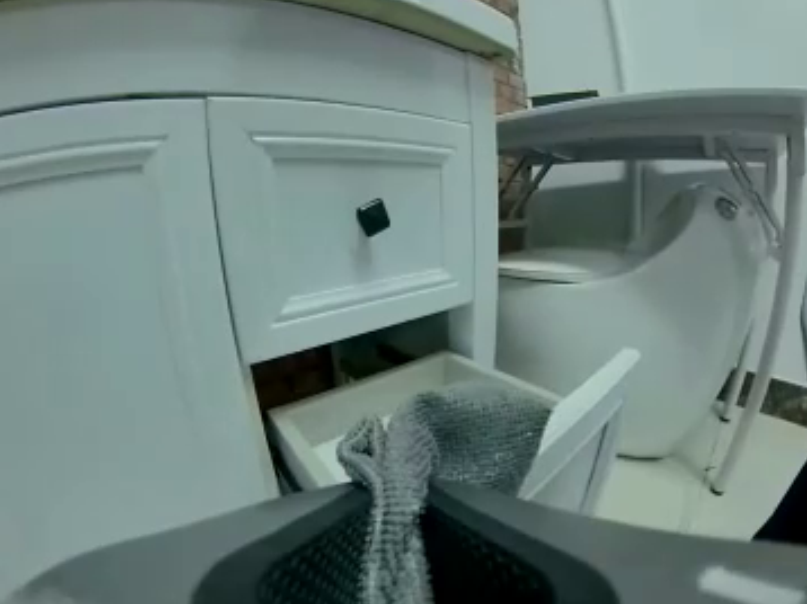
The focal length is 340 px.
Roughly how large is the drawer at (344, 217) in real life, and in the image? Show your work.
Actual size ≈ 21.8 cm
Opposite edges: (338, 108), (352, 335)
Size in the image = √((352 - 338)² + (335 - 108)²) = 227 px
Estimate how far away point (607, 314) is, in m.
0.598
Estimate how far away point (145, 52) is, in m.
0.191
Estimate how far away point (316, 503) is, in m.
0.088
